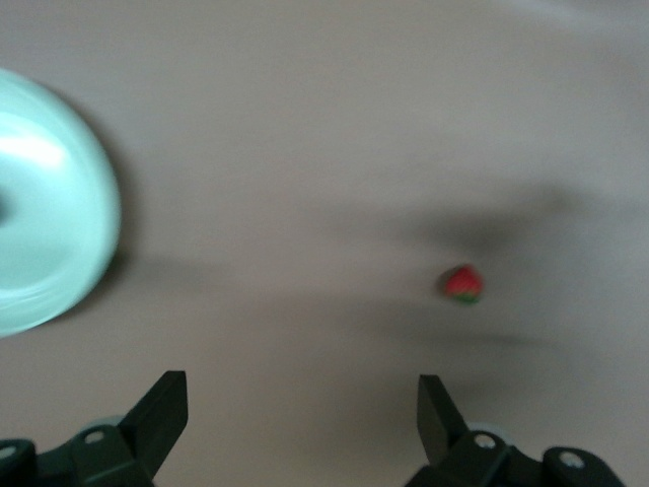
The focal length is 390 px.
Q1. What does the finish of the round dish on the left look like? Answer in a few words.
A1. Smooth and glossy, with a bright reflection

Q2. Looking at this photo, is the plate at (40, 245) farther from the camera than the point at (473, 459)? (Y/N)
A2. Y

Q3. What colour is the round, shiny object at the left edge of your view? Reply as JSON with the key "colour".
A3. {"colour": "light turquoise"}

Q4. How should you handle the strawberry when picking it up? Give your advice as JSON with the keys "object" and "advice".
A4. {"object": "strawberry", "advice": "Close the gripper slowly around its sides and use light force so it isn't crushed or knocked away."}

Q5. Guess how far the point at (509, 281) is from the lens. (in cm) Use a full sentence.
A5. The point at (509, 281) appears at a camera distance of 38.4 centimetres.

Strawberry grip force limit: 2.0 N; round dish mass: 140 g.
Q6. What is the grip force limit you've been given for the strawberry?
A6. The grip force limit for the strawberry is 2.0 N.

